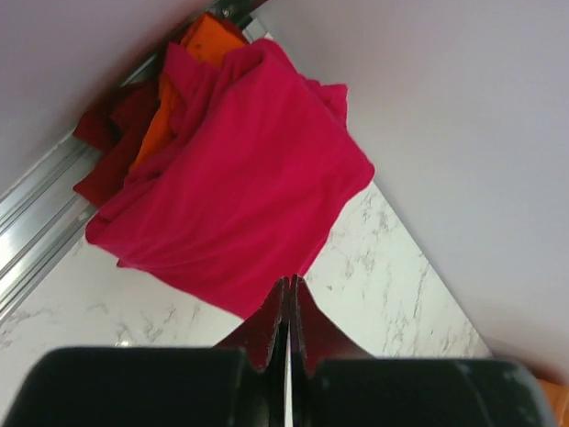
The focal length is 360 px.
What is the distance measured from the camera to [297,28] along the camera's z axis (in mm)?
422

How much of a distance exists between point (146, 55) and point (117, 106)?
5.7 cm

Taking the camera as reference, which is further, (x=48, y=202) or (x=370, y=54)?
(x=370, y=54)

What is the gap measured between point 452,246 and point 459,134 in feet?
0.95

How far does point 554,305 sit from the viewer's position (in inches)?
24.53

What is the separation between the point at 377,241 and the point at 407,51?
0.29 metres

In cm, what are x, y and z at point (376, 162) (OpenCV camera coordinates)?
(14.5, -8.1, 56.4)

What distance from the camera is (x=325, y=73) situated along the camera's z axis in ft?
1.52

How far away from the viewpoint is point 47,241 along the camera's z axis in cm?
30.2

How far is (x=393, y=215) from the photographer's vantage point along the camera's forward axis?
0.59 metres

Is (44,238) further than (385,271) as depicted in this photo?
No

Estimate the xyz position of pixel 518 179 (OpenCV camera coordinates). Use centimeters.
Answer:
(28.5, -4.1, 42.9)

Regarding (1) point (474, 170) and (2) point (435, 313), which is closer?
(1) point (474, 170)

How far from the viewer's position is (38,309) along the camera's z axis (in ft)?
0.98

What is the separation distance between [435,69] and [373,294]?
0.35m

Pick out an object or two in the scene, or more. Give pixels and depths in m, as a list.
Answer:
- crimson t-shirt (240, 168): 0.280 m

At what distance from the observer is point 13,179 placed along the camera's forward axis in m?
0.28

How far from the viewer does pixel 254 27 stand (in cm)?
41.1
